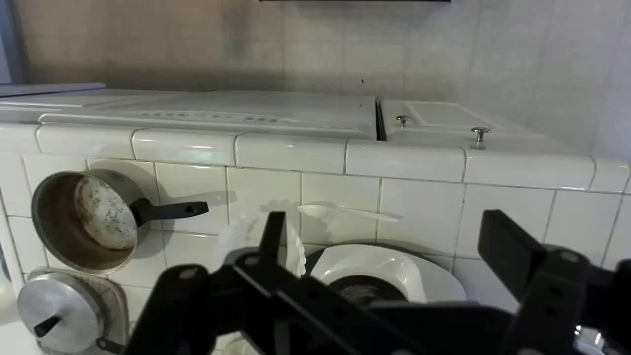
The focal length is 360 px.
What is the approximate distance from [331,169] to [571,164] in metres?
0.302

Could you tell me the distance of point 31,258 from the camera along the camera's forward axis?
2.056ft

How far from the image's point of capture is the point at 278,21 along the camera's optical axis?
4.310 feet

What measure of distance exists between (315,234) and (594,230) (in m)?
0.368

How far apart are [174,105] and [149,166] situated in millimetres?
298

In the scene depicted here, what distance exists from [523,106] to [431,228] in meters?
0.989

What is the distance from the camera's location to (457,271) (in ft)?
1.700

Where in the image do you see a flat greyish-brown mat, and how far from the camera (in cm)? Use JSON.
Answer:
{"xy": [113, 300], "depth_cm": 61.5}

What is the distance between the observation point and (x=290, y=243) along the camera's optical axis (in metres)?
0.488

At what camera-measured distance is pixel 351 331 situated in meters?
0.078

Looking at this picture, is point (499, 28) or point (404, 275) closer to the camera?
point (404, 275)

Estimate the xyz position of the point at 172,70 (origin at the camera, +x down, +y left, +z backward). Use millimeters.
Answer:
(-436, 579, -1439)

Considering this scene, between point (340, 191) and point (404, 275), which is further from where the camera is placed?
point (340, 191)

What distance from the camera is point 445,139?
529 millimetres

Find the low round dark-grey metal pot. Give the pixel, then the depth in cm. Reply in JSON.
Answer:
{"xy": [90, 222], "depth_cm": 57.9}

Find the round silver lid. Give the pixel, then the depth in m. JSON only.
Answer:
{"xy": [69, 305], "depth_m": 0.602}

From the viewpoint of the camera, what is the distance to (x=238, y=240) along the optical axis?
531mm

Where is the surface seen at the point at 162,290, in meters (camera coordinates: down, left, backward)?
(0.031, 0.044, -0.101)

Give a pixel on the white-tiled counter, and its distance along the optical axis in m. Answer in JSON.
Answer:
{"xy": [424, 210], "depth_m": 0.496}

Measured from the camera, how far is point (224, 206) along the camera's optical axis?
54.1cm
